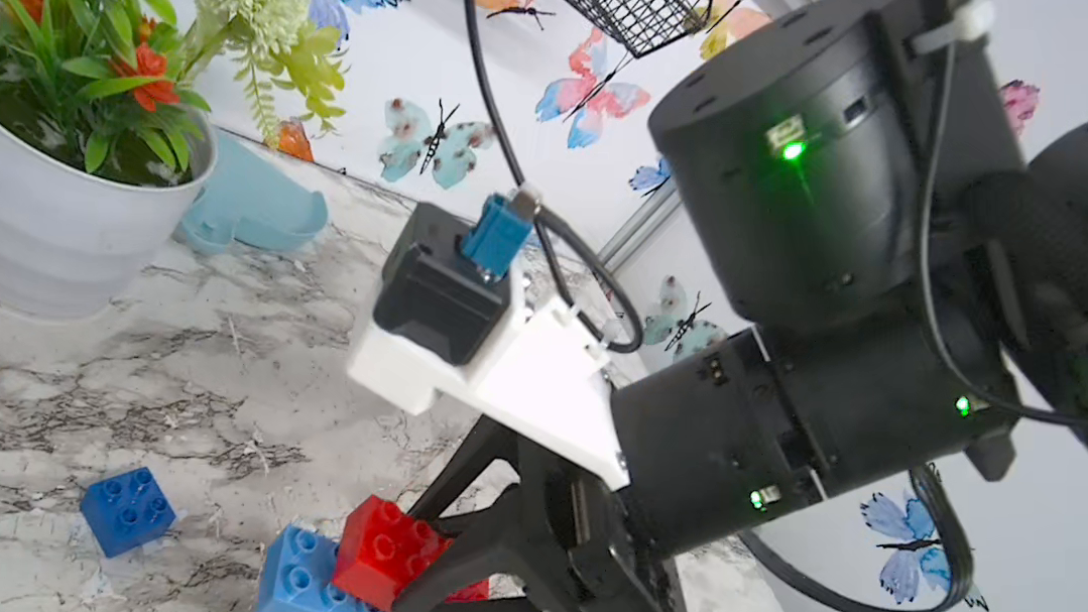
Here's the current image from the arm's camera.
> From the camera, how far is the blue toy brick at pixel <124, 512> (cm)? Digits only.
33.6
